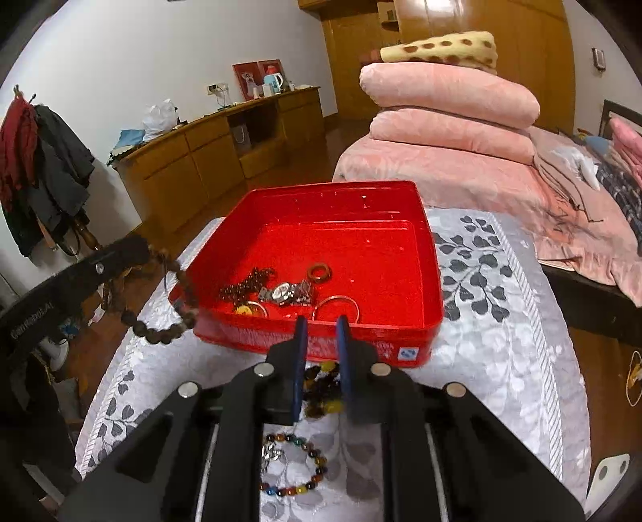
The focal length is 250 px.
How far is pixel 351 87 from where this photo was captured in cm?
307.1

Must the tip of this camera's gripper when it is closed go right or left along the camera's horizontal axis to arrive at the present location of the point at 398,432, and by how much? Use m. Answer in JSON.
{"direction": "right", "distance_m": 0.017}

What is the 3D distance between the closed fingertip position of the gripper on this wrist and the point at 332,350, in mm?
70

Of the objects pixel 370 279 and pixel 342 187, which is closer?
pixel 370 279

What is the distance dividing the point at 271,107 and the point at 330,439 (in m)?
2.346

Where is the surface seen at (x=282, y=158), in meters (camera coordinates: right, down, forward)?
(-0.355, -0.936, 2.053)

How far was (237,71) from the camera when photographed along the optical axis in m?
1.793

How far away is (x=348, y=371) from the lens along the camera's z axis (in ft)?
0.244

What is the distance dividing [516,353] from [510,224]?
232mm

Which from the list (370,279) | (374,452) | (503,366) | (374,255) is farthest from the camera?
(374,255)

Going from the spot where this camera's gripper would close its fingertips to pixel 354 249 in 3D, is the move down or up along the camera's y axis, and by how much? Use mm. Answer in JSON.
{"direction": "up", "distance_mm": 56}

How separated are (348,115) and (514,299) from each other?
158.43 inches

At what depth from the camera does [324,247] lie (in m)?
0.338

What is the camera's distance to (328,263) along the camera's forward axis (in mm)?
313

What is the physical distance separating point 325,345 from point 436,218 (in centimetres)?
26.9

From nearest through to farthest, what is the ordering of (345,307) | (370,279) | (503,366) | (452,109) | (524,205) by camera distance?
(503,366) < (345,307) < (370,279) < (524,205) < (452,109)

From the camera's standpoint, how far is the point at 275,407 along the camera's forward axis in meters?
0.061

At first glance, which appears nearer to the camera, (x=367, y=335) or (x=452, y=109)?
(x=367, y=335)

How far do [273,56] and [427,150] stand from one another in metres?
2.604

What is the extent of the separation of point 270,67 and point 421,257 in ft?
9.622

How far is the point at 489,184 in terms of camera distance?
1.799ft

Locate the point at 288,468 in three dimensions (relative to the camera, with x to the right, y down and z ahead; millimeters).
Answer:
(-26, 161, 143)

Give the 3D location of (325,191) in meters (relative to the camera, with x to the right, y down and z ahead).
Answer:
(0.005, -0.103, 0.344)

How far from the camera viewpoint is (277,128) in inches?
79.12

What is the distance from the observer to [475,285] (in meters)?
0.243

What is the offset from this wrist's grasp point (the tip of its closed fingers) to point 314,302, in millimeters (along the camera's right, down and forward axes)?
(-9, 6, 137)

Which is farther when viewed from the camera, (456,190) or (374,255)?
(456,190)
